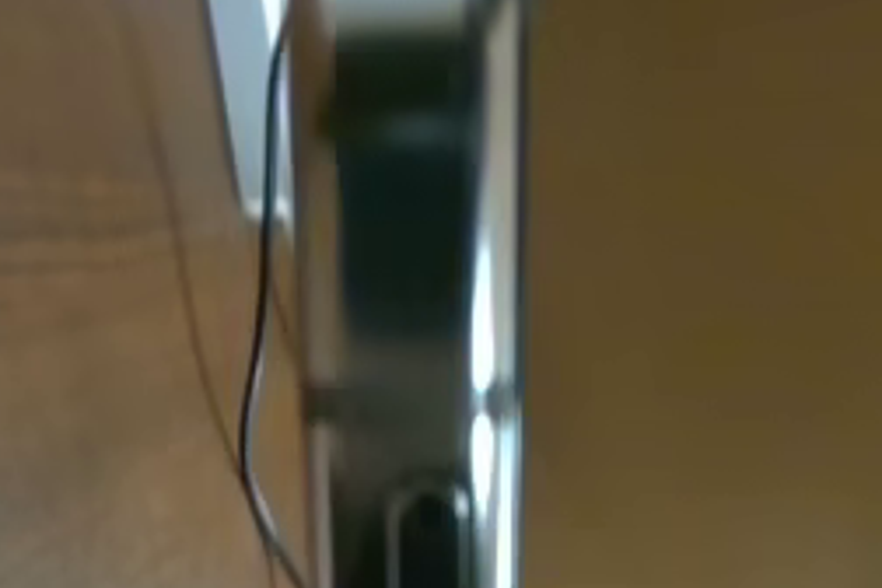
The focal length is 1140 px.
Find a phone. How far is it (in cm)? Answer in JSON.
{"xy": [404, 22], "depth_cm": 5.3}
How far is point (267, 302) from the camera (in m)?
0.50
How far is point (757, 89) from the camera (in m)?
0.79
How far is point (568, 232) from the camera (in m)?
0.83
